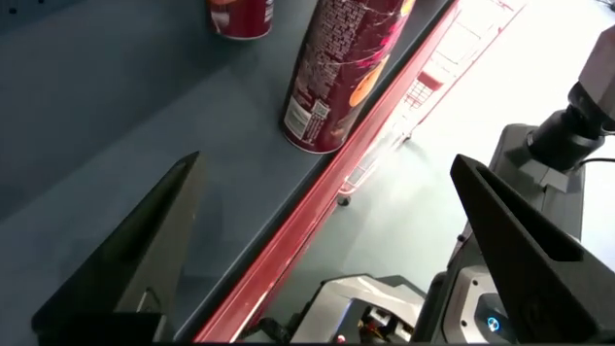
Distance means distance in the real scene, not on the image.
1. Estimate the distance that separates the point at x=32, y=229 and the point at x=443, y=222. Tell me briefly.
Just about 1.48 m.
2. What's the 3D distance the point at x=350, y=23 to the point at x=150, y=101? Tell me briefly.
The distance is about 0.18 m.
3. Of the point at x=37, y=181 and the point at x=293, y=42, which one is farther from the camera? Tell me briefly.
Probably the point at x=293, y=42.
